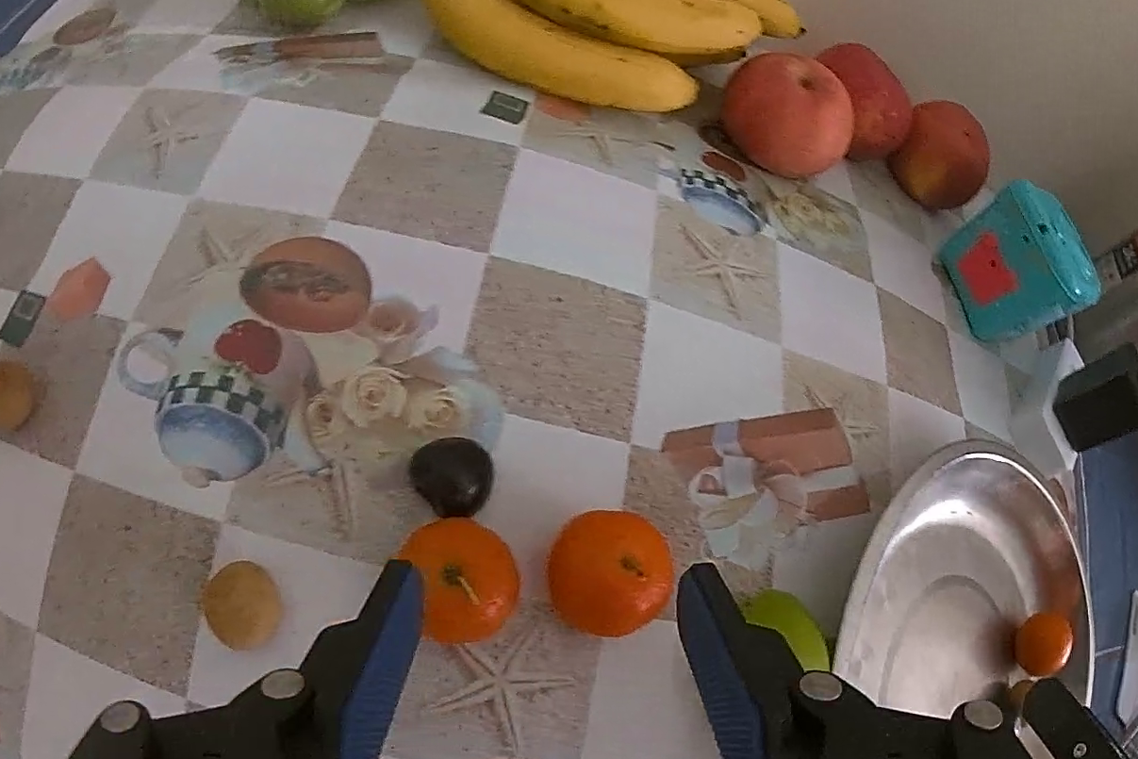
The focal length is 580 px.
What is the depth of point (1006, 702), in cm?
21.4
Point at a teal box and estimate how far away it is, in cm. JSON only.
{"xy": [1017, 262], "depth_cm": 24.6}
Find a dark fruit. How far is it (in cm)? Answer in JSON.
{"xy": [450, 476], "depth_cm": 17.4}
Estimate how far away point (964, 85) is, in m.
0.304
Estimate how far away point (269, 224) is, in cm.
20.6
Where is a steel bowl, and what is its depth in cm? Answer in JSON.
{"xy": [957, 576], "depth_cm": 23.2}
